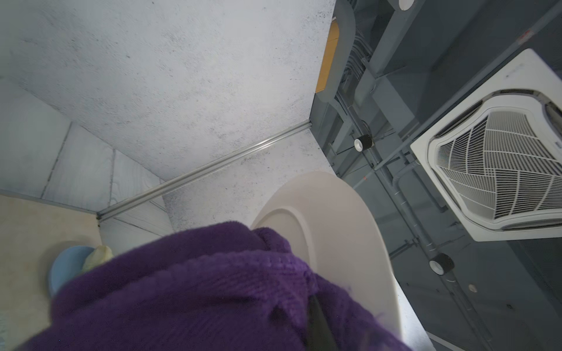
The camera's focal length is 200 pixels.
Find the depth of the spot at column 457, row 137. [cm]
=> 122.4 centimetres
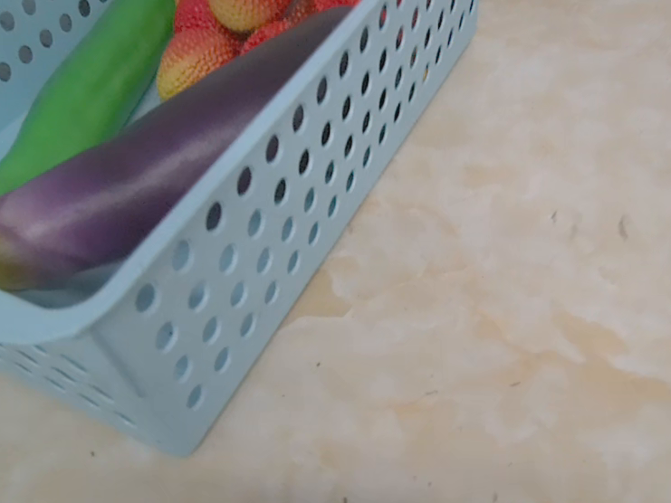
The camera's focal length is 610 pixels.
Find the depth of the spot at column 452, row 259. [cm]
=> 23.0 centimetres
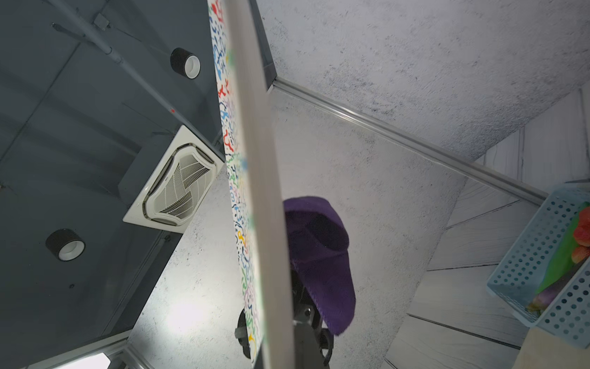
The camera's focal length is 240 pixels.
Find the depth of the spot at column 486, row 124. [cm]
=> 56.5 centimetres
